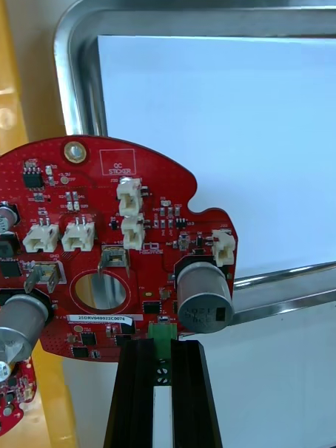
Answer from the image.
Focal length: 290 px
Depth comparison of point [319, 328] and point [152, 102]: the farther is point [319, 328].
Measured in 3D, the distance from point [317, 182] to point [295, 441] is 29.0 centimeters.
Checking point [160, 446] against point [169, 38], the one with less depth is point [169, 38].
